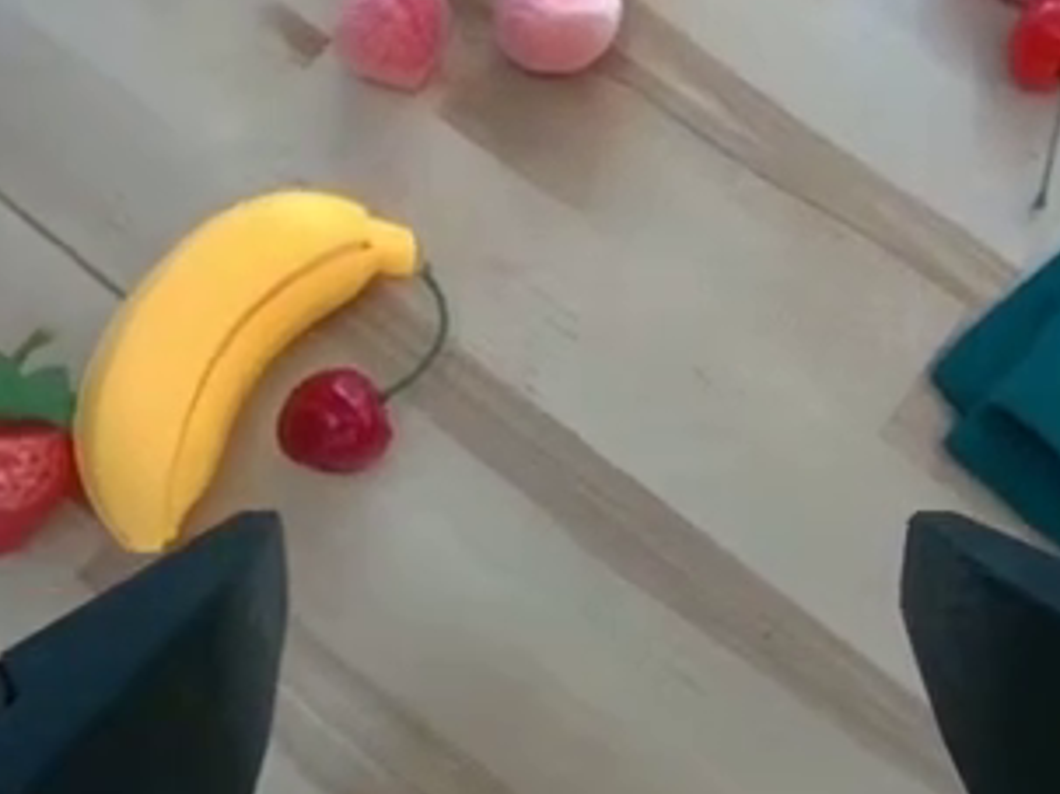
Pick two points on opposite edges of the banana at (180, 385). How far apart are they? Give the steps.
Real span ≈ 8.9 cm
Opposite edges: (84, 492), (349, 199)
Apparent span = sqrt((349 - 84)^2 + (492 - 199)^2) = 395 px
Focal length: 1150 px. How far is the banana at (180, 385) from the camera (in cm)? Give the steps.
Depth = focal length * real span / apparent span = 1150 * 8.9 / 395 = 25.9 cm
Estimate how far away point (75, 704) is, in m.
0.07
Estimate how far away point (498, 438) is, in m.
0.27
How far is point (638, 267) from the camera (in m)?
0.28
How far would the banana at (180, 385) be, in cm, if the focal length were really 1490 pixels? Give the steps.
Depth = focal length * real span / apparent span = 1490 * 8.9 / 395 = 33.6 cm
